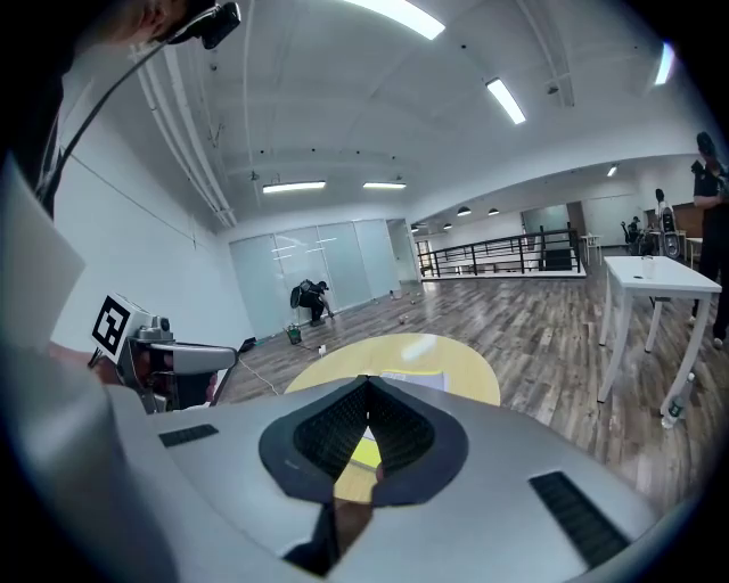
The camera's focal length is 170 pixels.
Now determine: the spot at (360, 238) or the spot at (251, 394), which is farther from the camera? The spot at (360, 238)
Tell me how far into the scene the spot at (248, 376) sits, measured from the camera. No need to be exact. 2.0 m
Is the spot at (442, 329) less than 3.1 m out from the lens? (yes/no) Yes
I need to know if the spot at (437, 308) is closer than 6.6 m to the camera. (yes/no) Yes
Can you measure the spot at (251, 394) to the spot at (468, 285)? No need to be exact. 4.7 m
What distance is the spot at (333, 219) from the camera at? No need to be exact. 4.5 m
